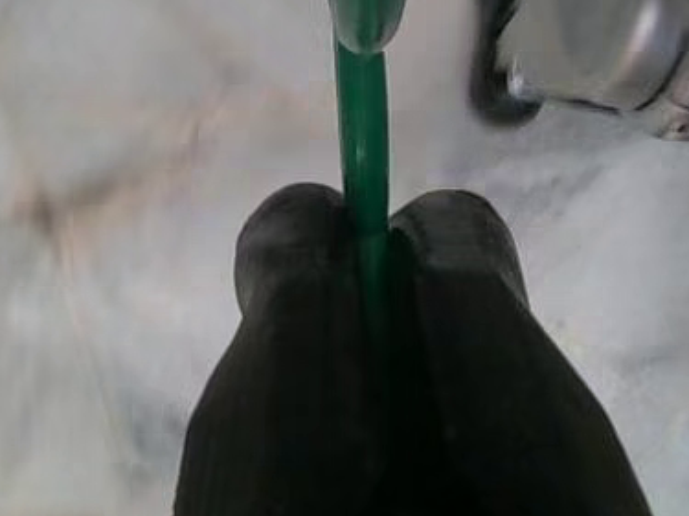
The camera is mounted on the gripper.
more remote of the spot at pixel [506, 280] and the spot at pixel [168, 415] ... The spot at pixel [168, 415]
